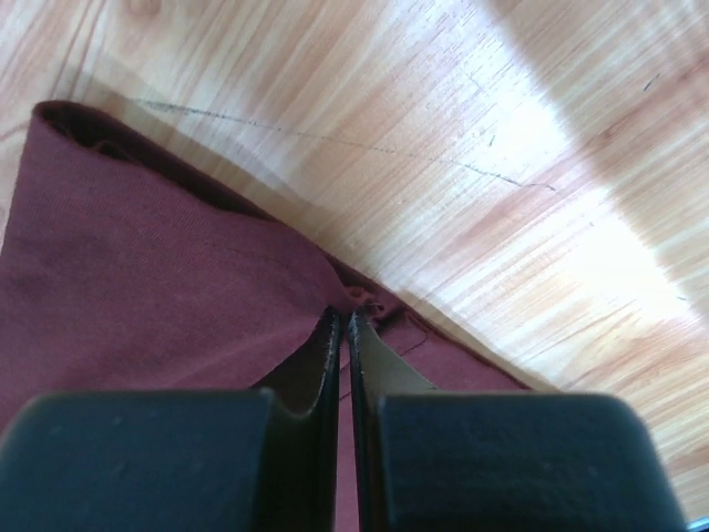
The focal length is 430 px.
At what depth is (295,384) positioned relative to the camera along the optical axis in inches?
3.35

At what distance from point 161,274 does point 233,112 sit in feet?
0.207

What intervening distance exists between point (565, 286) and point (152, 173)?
0.142 metres

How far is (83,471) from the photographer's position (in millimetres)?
31

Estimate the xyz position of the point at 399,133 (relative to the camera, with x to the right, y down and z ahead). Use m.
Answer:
(0.014, -0.037, 0.121)

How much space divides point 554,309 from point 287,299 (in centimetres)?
9.9

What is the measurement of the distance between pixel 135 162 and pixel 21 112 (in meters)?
0.032

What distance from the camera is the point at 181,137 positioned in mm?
121

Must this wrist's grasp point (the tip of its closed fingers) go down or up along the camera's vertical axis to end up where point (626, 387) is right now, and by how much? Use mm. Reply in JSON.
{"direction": "down", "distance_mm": 33}

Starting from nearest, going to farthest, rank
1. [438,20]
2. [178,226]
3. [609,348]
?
[438,20], [178,226], [609,348]

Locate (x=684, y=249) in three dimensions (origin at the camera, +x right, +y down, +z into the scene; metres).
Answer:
(0.114, -0.005, 0.144)

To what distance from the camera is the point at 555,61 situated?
111 mm

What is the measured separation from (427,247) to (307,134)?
0.175ft

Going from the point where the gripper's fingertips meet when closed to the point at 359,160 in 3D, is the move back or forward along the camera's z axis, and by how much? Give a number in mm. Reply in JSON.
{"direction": "back", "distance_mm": 23}

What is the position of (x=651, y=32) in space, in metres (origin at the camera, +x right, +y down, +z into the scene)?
(0.077, -0.059, 0.107)

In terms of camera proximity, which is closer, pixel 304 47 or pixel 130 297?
pixel 304 47

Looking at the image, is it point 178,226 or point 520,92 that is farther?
point 178,226

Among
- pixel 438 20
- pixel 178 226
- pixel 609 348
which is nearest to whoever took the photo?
pixel 438 20

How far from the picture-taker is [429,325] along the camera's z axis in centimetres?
16.3

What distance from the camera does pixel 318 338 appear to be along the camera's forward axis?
0.115 meters

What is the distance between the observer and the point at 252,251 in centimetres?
14.3

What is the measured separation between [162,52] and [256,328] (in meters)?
0.095

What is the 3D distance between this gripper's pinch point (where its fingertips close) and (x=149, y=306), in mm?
72

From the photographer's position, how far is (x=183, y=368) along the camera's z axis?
17.3 centimetres

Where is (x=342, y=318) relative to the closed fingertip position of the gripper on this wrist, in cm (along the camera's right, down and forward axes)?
(-0.1, -0.1, 0.6)

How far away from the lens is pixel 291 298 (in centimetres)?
15.4

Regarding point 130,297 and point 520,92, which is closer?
point 520,92
